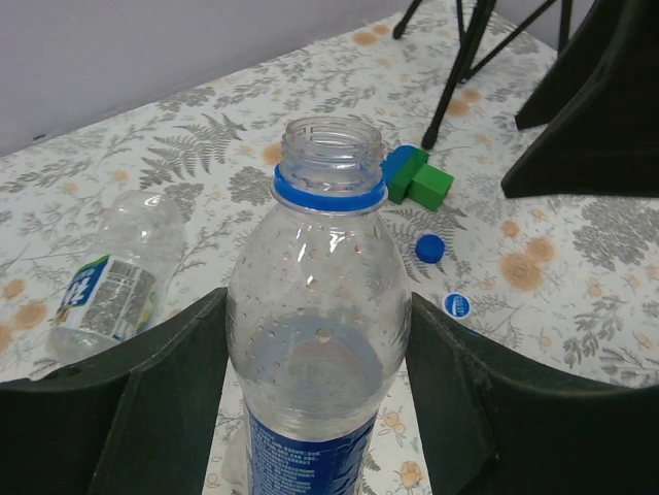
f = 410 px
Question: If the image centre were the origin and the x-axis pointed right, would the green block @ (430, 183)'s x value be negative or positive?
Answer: positive

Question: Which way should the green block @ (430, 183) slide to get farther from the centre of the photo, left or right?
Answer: right

